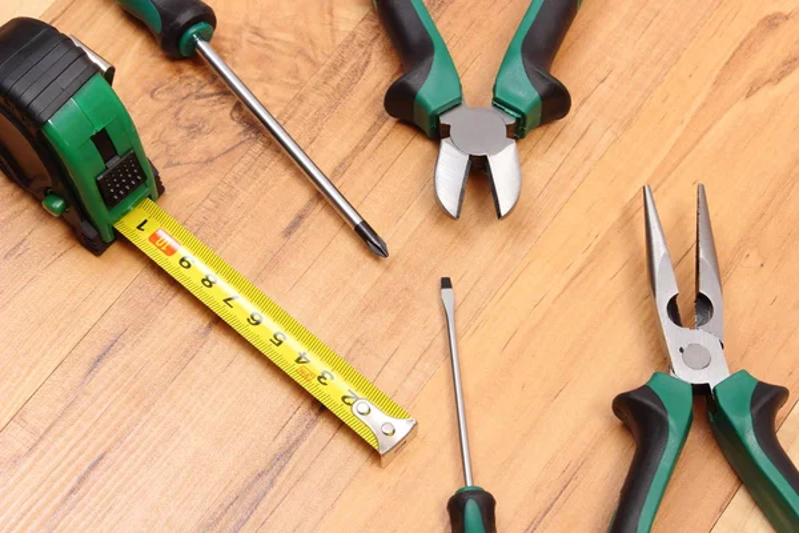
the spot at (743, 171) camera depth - 23.5 inches
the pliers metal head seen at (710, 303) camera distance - 21.8 inches
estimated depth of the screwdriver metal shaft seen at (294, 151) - 23.0 inches
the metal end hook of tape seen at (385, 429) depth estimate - 21.8 inches
